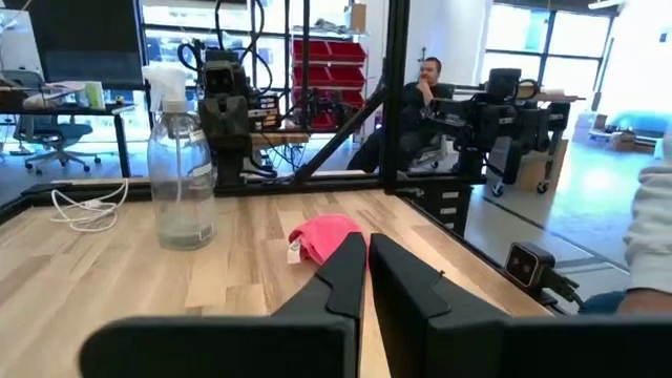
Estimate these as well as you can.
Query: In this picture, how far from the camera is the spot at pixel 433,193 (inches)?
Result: Around 37.8in.
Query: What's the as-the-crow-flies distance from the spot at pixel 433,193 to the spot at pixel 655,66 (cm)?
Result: My estimate is 600.5cm.
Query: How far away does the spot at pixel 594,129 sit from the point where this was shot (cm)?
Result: Estimated at 528.5cm.
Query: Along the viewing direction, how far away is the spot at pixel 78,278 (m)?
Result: Around 0.442m.
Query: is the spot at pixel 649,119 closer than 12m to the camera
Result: yep
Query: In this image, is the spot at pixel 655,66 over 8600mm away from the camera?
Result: nope
